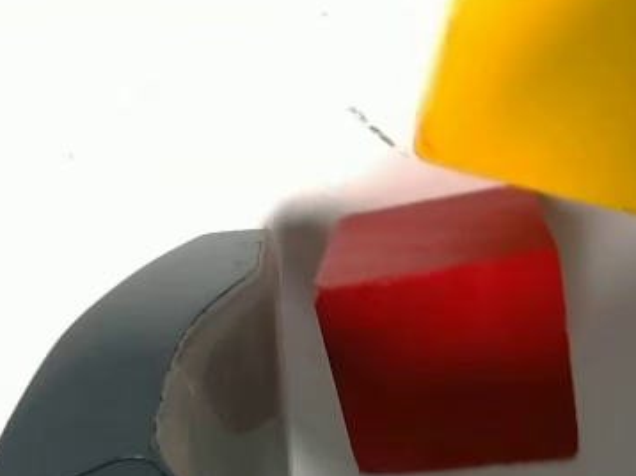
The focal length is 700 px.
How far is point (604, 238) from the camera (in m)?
0.143
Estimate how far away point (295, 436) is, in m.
0.180
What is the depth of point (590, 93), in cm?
9.8
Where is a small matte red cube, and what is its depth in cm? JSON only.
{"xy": [441, 308], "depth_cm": 11.5}
